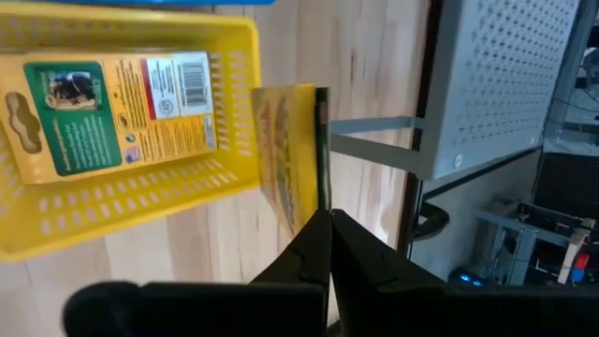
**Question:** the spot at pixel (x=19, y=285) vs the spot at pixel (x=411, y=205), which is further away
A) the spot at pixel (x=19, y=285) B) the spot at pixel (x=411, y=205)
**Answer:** B

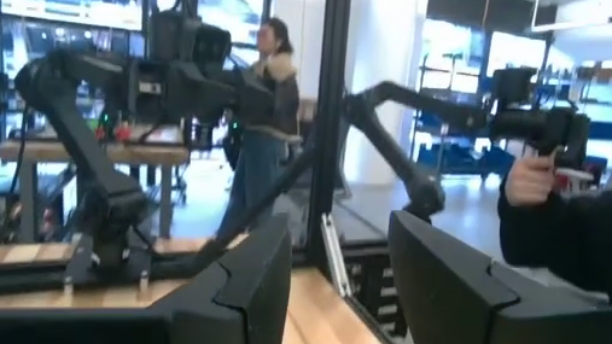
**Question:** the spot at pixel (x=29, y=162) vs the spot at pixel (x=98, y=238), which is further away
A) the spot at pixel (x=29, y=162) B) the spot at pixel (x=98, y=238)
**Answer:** A

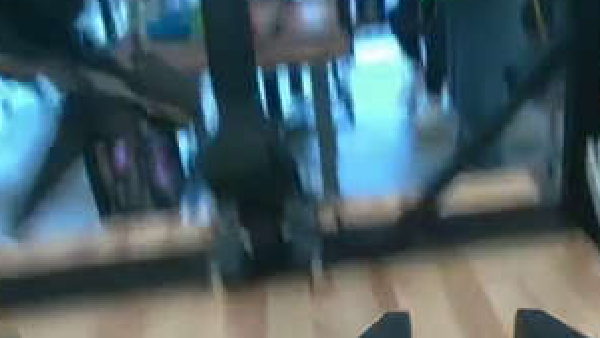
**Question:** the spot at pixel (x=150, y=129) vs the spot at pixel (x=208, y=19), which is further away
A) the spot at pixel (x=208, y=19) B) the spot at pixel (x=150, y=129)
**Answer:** A

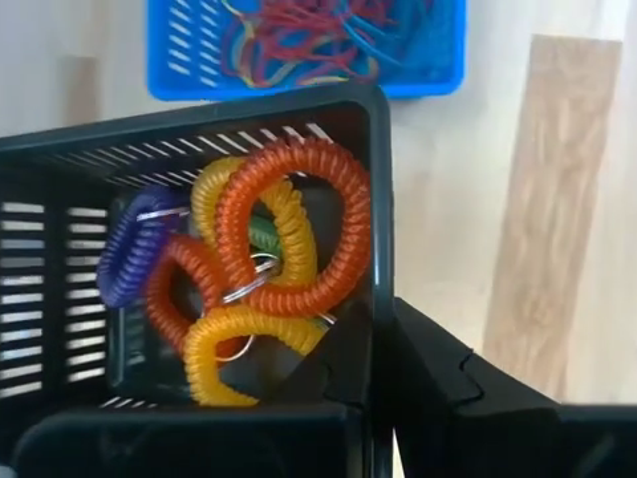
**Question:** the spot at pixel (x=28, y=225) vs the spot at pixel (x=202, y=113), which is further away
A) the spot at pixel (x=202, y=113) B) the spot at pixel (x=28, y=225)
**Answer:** B

